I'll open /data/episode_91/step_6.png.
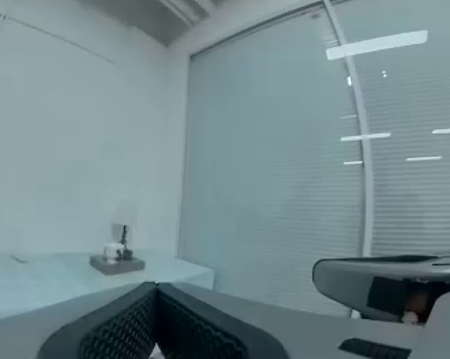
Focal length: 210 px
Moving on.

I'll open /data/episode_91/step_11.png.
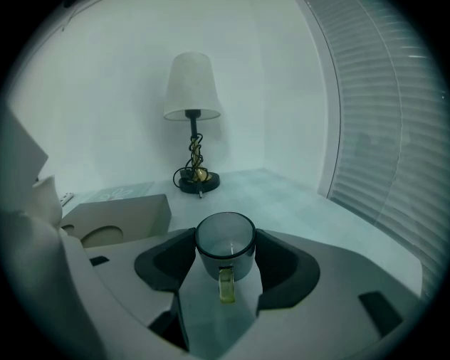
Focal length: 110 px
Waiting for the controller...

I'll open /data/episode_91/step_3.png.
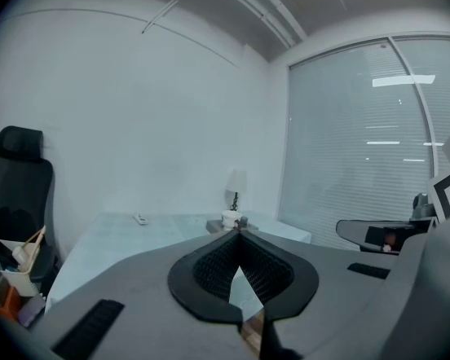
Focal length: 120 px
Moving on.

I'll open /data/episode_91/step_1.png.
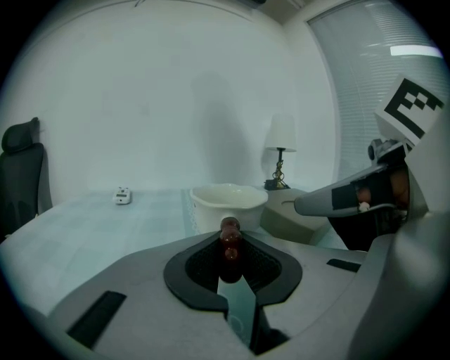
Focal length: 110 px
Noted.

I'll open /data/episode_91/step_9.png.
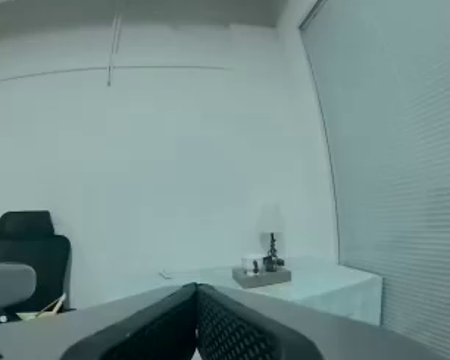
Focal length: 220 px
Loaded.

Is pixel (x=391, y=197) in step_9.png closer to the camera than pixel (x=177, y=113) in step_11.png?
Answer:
No
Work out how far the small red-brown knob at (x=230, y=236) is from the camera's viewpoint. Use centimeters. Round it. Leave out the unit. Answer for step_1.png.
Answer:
8
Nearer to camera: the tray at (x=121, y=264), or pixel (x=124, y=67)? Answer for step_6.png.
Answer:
tray at (x=121, y=264)
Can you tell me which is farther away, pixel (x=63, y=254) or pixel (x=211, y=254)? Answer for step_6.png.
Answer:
pixel (x=211, y=254)
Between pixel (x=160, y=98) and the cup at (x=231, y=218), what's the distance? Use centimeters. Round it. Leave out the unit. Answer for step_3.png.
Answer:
82
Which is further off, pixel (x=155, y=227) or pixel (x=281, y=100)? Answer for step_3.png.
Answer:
pixel (x=281, y=100)
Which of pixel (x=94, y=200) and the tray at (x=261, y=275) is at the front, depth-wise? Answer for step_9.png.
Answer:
tray at (x=261, y=275)
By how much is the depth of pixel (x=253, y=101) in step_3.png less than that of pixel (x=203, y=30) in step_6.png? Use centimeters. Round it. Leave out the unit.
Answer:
50
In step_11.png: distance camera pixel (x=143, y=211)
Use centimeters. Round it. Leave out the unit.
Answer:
13
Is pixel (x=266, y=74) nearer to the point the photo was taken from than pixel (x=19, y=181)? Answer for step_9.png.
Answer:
No
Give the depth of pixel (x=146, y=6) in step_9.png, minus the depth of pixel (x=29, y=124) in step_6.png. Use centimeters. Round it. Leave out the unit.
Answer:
71
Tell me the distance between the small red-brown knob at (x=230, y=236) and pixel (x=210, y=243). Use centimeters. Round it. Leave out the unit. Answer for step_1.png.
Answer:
2
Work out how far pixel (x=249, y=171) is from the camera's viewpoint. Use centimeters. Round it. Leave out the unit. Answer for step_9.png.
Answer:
143
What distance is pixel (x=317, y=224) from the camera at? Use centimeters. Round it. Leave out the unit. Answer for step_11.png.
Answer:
14
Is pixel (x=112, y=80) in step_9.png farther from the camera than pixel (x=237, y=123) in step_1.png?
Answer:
Yes
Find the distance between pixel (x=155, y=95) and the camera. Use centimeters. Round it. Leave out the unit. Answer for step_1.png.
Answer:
30
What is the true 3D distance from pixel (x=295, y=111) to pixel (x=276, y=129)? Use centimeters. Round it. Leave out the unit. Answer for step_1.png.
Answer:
40
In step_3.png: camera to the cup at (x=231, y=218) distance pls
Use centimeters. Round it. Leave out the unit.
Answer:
58
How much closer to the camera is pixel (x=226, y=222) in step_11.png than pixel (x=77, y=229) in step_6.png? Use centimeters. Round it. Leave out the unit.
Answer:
90
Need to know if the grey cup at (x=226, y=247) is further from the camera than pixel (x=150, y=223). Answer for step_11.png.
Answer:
No
